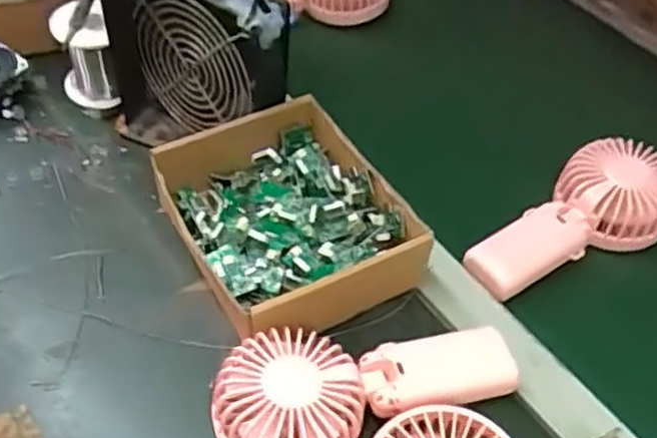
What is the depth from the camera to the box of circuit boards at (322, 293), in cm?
49.1
